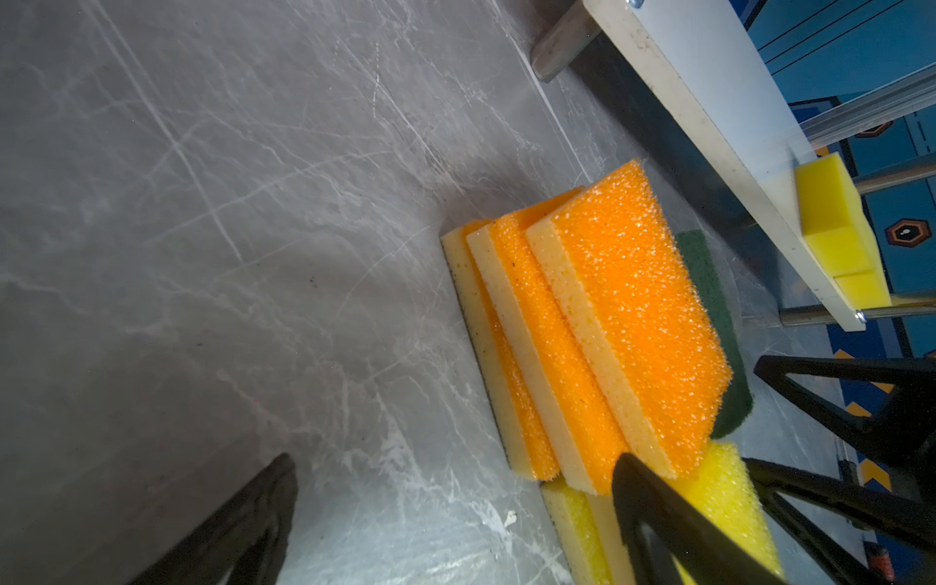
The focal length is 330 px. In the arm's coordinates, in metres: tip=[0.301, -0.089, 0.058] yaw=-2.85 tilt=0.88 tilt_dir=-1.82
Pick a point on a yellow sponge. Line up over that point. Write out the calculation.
Yellow sponge: pixel (836, 230)
Going straight down, the gripper lands at: (389, 449)
Offset right in the picture ≈ 0.366 m
Offset up in the picture ≈ 0.142 m
Picture right, in the arm's axes = (cos(yaw), sin(yaw)) = (cos(-2.85), sin(-2.85)) = (-0.958, -0.287)
Picture up, in the arm's axes = (-sin(yaw), cos(yaw)) = (0.287, -0.958)
Move = offset right × picture right + offset up × picture up = 0.366 × (-0.958, -0.287) + 0.142 × (0.287, -0.958) = (-0.310, -0.241) m
Target = tip + move = (0.301, -0.089) + (-0.310, -0.241) = (-0.009, -0.330) m
Distance to move = √((-0.310)² + (-0.241)²) = 0.393 m
Lined up before the move (within 0.02 m)? 0.393 ≥ 0.02, so no
